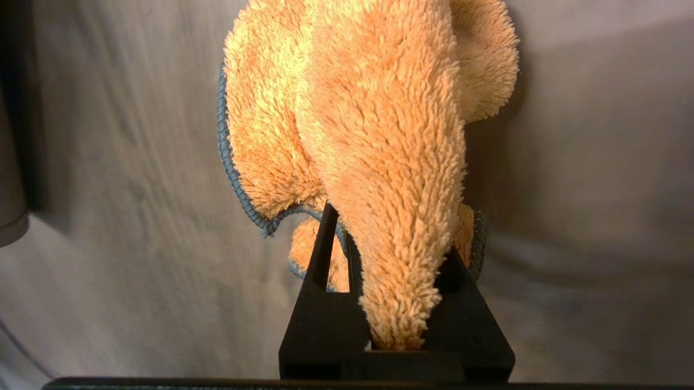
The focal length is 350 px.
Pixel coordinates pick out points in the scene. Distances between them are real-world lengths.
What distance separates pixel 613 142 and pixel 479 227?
0.05 meters

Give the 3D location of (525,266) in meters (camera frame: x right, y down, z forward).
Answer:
(0.078, 0.030, 0.153)

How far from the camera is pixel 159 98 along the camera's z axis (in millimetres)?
215

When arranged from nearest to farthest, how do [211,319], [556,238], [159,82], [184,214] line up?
[556,238], [159,82], [184,214], [211,319]

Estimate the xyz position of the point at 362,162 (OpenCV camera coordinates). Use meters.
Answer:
(0.003, -0.008, 0.075)

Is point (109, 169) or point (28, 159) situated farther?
point (28, 159)

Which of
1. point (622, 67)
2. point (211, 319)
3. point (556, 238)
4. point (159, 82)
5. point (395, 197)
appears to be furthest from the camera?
point (211, 319)

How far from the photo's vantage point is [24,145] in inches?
13.55

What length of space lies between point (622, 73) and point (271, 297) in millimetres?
242

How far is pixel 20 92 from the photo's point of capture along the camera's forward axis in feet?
0.97

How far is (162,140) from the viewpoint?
0.23 meters

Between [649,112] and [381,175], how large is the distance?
97mm

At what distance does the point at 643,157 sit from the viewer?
0.11m

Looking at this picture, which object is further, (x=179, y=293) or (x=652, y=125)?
(x=179, y=293)

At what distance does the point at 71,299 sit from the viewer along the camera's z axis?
1.679ft

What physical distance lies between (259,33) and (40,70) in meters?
0.27

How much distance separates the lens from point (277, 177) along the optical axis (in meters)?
0.11

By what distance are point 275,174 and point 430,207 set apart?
2.09 inches

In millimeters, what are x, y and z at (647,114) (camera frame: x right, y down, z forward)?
(95, -27, 109)

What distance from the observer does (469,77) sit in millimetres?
102

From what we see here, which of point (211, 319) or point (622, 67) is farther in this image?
point (211, 319)

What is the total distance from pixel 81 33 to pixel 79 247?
281 mm

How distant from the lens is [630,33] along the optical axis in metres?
0.10
